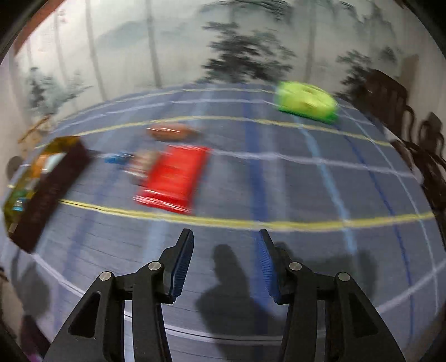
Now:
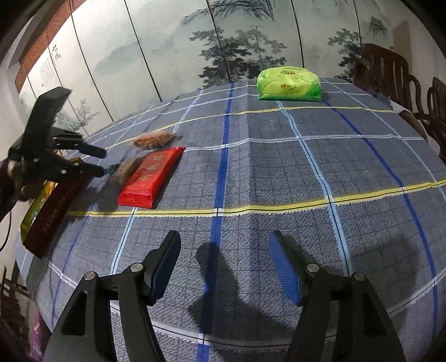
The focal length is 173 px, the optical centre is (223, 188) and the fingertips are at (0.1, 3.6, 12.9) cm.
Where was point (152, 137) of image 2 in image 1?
[172, 130]
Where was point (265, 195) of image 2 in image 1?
[295, 212]
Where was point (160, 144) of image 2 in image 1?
[177, 139]
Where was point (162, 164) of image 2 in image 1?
[190, 165]
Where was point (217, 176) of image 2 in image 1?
[251, 188]
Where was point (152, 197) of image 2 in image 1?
[186, 202]
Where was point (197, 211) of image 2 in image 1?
[240, 223]
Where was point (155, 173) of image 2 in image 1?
[183, 174]
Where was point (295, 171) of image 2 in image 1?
[317, 193]
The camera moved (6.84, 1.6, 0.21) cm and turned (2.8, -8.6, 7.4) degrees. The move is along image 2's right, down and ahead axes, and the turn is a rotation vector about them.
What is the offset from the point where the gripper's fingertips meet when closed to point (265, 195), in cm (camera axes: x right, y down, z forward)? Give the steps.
In image 1: (295, 212)
Lens distortion: too large to triangulate
Depth by eye: about 15.5 cm
Right of the camera = (x - centre x) * depth / focal length = (265 - 223) * 15.5 / 173 = 3.8 cm
Down from the camera = (y - centre y) * depth / focal length = (195 - 188) * 15.5 / 173 = 0.6 cm
From the fingertips = (right, down, depth) - fingertips = (3.8, 0.6, 15.5) - (0.1, 3.6, 12.9) = (3.7, -3.0, 2.6) cm
Between the fingers? no
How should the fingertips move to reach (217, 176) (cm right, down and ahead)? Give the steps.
In image 1: (251, 188)
Lens distortion: small
Corrected for the turn = (251, 188) rotated by (-2.8, 8.6, -7.4) degrees = (279, 191)
Shift in x = 279 - 217 = 62 px
Pixels from centre = 279 - 223 = 56 px
Depth = (focal length * move right - pixels from centre * move ahead) / shift = (173 * 6.84 - 56 * 0.21) / 62 = (1183.32 - 11.76) / 62 = 1171.56 / 62 = 18.9 cm
Right of the camera = (x - centre x) * depth / focal length = (217 - 223) * 18.9 / 173 = -0.7 cm
Down from the camera = (y - centre y) * depth / focal length = (176 - 188) * 18.9 / 173 = -1.3 cm
From the fingertips = (right, down, depth) - fingertips = (-0.7, -1.3, 18.9) - (0.1, 3.6, 12.9) = (-0.8, -4.9, 6.0) cm
Between the fingers? no
